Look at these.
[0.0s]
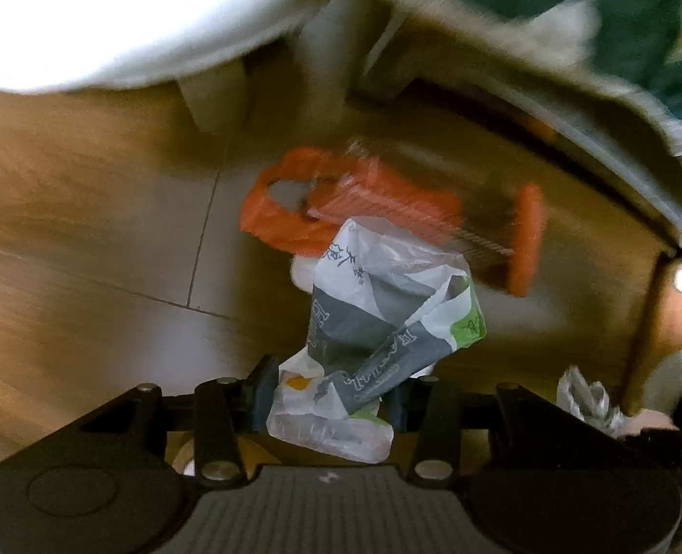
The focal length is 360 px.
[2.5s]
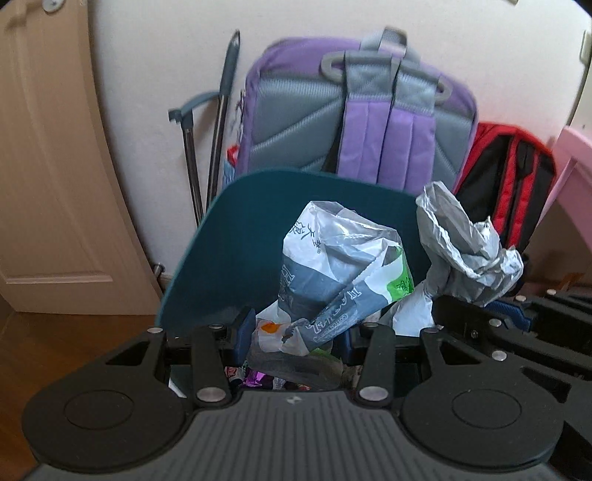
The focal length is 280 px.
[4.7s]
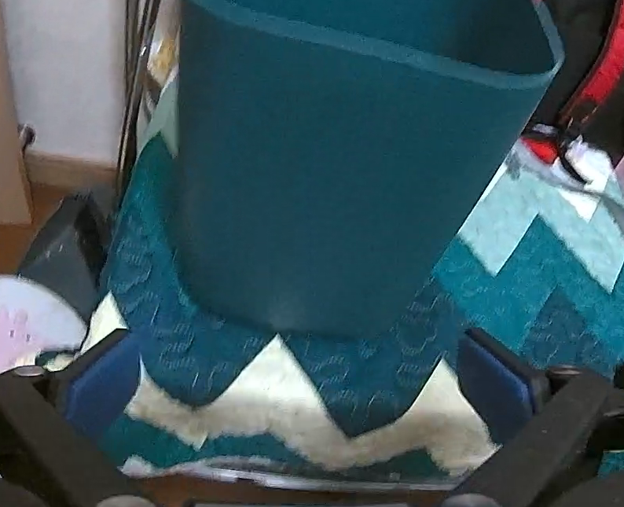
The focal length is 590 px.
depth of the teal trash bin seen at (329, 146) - 31.5 cm.
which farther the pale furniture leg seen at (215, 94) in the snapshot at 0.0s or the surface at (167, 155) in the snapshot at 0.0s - The surface at (167, 155) in the snapshot at 0.0s.
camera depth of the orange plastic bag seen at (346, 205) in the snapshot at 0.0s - 23.9 cm.
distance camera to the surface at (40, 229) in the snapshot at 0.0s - 25.0 cm.
